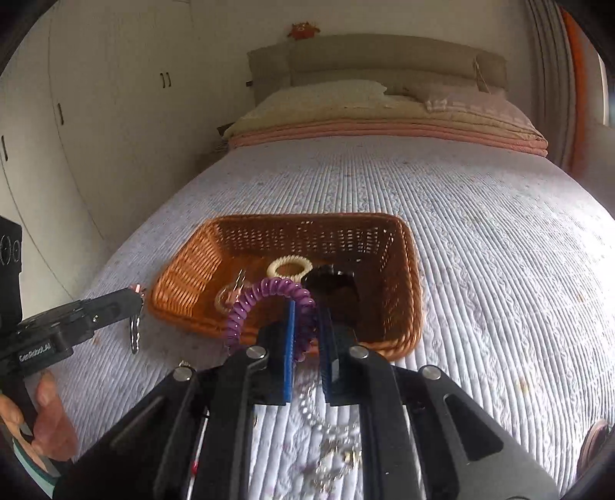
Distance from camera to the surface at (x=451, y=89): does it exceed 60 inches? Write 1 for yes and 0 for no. 0
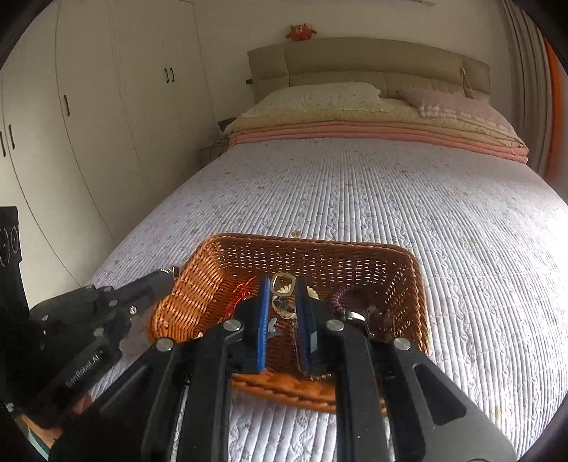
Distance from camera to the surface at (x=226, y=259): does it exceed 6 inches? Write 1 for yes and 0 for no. 1
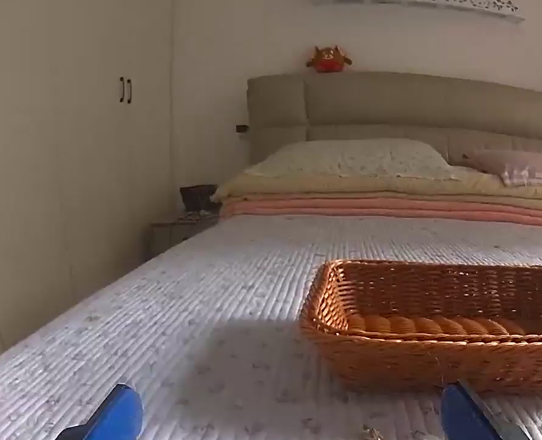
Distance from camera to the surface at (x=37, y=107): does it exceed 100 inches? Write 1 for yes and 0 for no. 0
